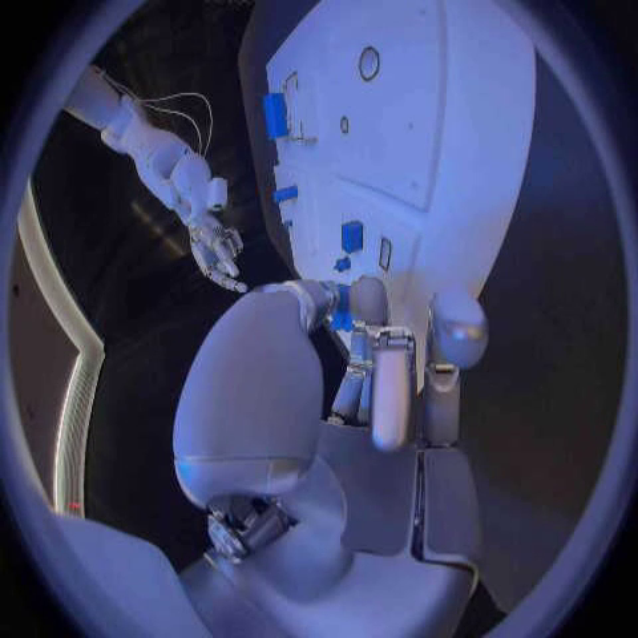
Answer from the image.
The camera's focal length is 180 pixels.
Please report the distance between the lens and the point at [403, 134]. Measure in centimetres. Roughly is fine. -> Around 9 centimetres
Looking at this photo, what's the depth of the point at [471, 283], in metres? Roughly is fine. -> Around 0.09 metres
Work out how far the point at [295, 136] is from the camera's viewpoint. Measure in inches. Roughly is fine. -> Around 7 inches
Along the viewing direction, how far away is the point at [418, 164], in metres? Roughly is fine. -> Around 0.09 metres
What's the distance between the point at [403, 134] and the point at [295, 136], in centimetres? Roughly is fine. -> Around 15 centimetres
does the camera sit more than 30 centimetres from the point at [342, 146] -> No
